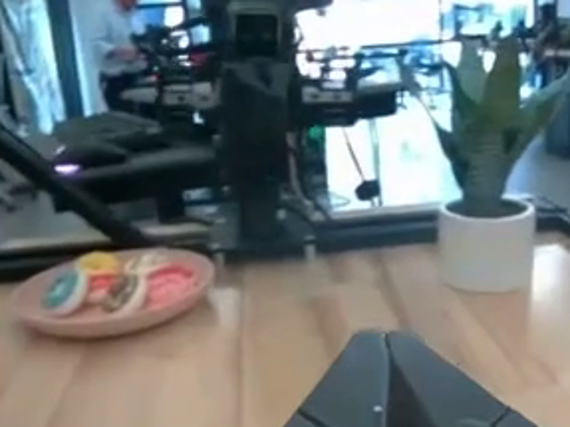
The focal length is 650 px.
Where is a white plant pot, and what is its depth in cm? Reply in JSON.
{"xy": [485, 245], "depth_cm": 61.6}
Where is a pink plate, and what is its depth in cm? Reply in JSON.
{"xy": [94, 324], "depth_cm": 57.0}
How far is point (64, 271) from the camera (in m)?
0.679
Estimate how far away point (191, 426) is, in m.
0.446
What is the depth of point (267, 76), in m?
0.549
